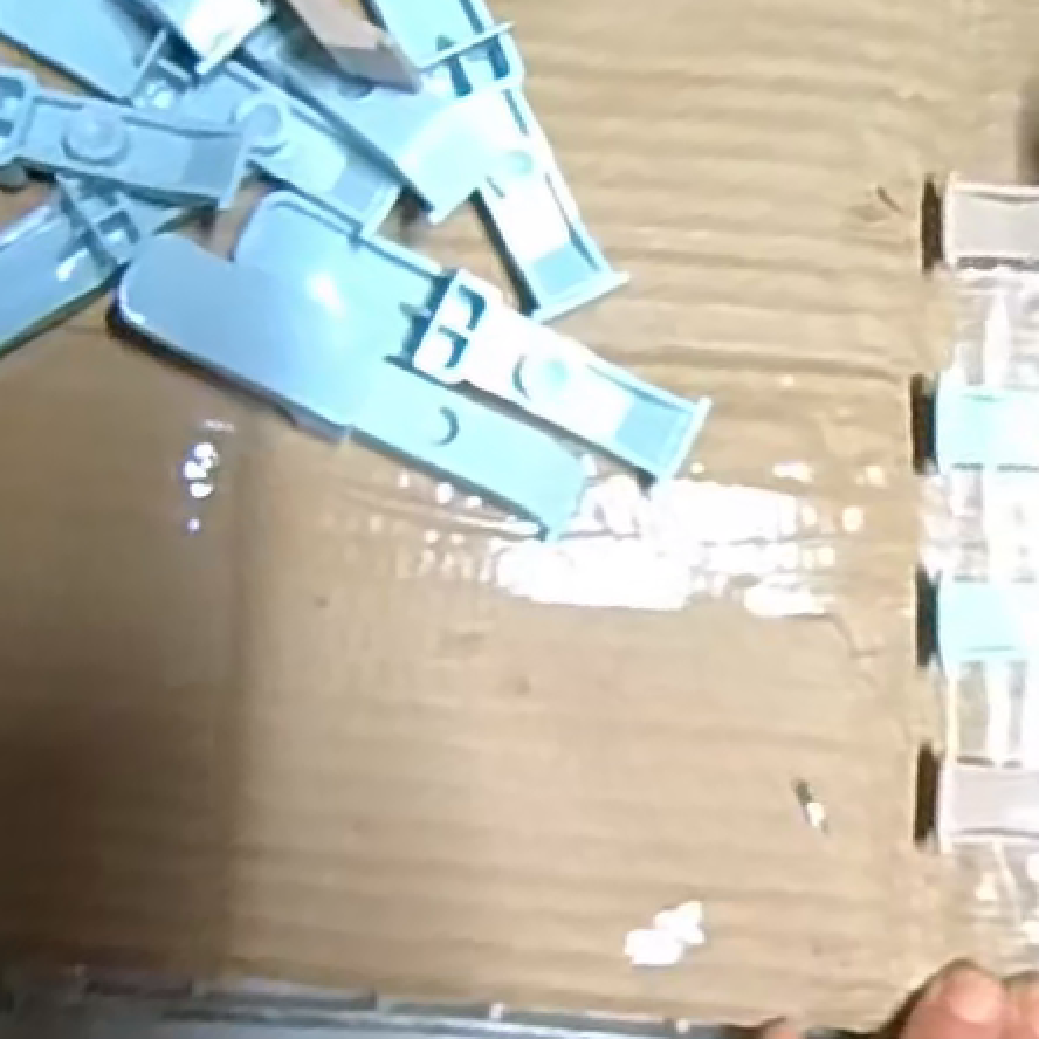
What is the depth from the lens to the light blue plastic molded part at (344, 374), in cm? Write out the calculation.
Edges: (126, 265), (582, 495)
Real size across the line of sight ~ 10.3 cm
Size in the image = sqrt((582 - 126)**2 + (495 - 265)**2) = 511 px
Focal length ~ 1460 px
Depth = focal length * real size / size in the image = 1460 * 10.3 / 511 = 29.4 cm
